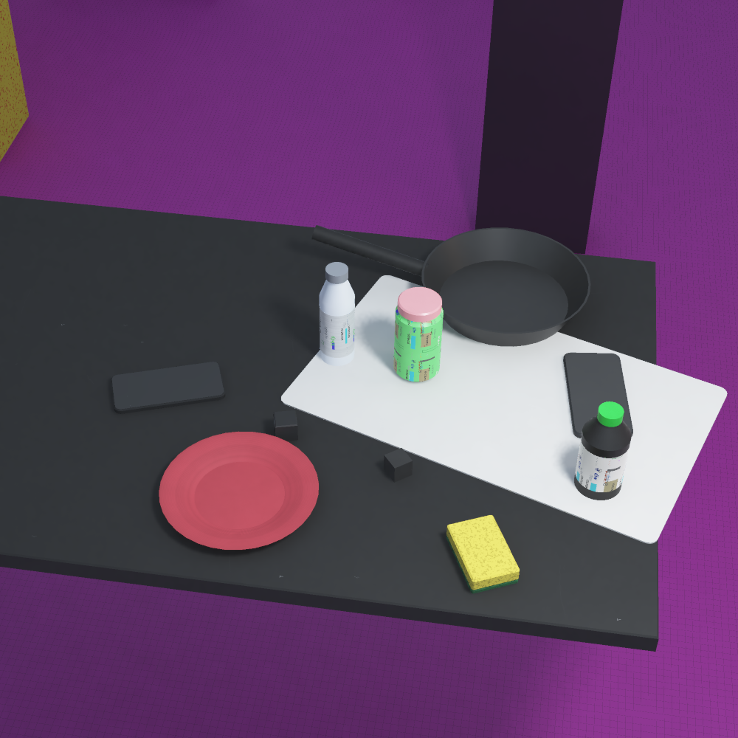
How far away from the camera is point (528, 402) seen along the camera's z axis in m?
1.806

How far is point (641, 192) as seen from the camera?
354.1cm

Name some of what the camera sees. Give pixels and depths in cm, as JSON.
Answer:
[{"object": "bottle", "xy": [336, 316], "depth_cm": 179.4}, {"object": "phone", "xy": [594, 386], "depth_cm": 181.9}]

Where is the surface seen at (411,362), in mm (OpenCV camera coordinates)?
(56, -8, 1803)

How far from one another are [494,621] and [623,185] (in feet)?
7.263

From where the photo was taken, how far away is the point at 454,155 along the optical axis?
3657 mm

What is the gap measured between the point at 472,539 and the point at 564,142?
1728 millimetres

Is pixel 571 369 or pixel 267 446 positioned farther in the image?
pixel 571 369

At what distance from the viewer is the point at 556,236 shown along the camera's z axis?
331.7 centimetres

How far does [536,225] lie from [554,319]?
1.414m

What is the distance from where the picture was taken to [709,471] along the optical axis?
2.811 m

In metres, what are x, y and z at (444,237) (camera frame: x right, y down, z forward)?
(0.189, -0.329, 3.388)

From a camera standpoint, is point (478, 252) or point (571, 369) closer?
point (571, 369)

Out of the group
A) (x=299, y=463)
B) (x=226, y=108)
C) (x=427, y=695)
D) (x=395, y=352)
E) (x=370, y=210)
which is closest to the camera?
(x=299, y=463)

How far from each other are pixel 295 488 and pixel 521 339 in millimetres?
401

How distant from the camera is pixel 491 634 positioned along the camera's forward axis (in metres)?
2.501

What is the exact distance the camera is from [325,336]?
1825 millimetres

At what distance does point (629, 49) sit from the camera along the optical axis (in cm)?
408.8
